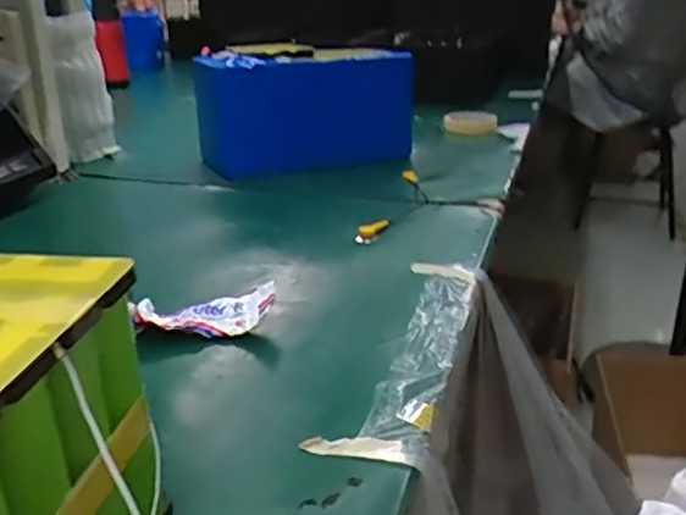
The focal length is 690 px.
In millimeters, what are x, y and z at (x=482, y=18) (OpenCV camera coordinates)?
(236, -403, 1167)

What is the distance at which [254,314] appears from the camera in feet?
1.708

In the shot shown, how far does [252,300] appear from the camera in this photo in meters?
0.538

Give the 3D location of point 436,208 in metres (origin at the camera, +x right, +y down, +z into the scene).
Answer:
(0.100, -0.053, 0.738)

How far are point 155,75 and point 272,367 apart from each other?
125.2 cm

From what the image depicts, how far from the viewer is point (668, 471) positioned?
135.8 centimetres

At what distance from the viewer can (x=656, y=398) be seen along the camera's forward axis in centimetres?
131.4

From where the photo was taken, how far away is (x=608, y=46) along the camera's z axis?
1571 mm

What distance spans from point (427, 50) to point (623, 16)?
1.308 ft

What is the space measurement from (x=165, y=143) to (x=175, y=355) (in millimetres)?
1231

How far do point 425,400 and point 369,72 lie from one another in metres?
0.486

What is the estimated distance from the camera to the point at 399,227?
707mm

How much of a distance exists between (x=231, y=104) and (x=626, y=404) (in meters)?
0.958

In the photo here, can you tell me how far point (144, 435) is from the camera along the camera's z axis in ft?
1.082

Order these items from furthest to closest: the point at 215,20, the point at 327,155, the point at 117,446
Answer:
1. the point at 215,20
2. the point at 327,155
3. the point at 117,446

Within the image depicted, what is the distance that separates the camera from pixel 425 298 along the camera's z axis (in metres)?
0.561

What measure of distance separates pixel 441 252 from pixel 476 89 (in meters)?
0.841

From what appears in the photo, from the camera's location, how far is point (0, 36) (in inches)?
29.80

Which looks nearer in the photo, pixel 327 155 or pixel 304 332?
pixel 304 332

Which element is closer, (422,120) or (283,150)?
(283,150)

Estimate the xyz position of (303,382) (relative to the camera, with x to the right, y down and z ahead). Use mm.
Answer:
(-28, 88, 488)

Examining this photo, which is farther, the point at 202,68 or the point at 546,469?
the point at 202,68

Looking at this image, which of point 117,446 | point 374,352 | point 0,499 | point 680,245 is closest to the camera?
point 0,499
